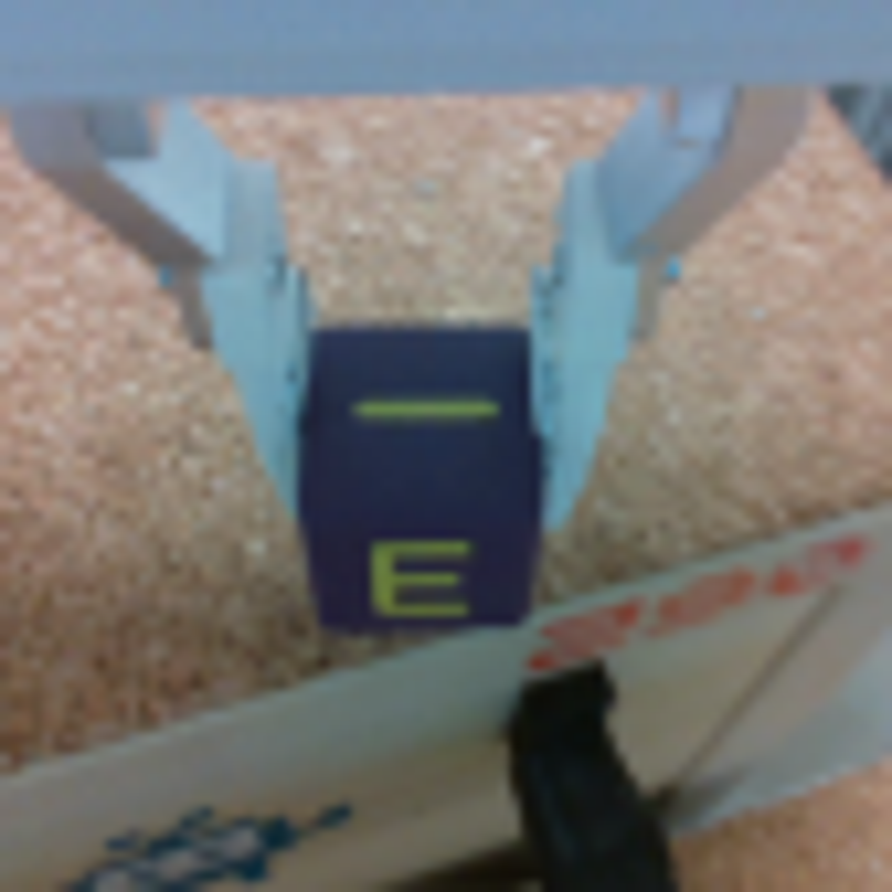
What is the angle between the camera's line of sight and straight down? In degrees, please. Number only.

32

